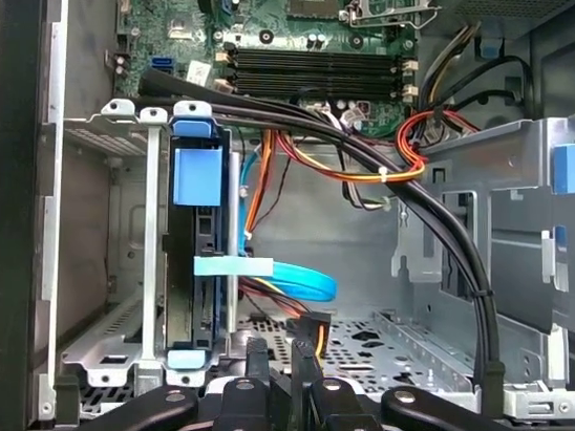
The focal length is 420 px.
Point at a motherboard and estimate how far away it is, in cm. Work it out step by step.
Location: (304, 20)
Edge pixels: (117, 19), (415, 39)
Apparent size = √((415 − 117)² + (39 − 19)²) = 299 px
True size ≈ 24.4 cm
Distance from the camera = focal length × true size / apparent size = 420 × 24.4 / 299 = 34.3 cm
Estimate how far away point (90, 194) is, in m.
0.294
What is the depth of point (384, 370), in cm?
23.6
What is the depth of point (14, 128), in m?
0.171
